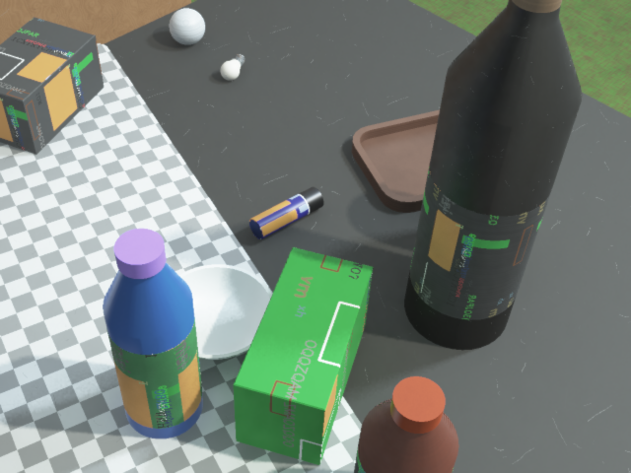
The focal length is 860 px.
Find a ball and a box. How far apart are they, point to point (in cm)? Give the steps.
Ball: pixel (186, 27), depth ≈ 94.3 cm
Box: pixel (302, 356), depth ≈ 59.2 cm
Difference across the image ≈ 33.9 cm
Depth difference = 94.3 − 59.2 = 35.1 cm
Straight-line distance = √(difference across the image² + depth difference²) = √(33.9² + 35.1²) = 48.8 cm
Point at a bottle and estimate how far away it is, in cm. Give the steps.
Location: (153, 338)
Edges: (109, 338), (195, 328)
Apparent span = √((195 − 109)² + (338 − 328)²) = 87 px
Real span ≈ 5.5 cm
Depth = focal length × real span ÷ apparent span = 860 × 5.5 ÷ 87 = 54.4 cm
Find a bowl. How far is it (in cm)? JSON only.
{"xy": [226, 308], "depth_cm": 70.7}
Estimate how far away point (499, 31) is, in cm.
52.0
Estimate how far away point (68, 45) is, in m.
0.845
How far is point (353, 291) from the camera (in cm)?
63.3
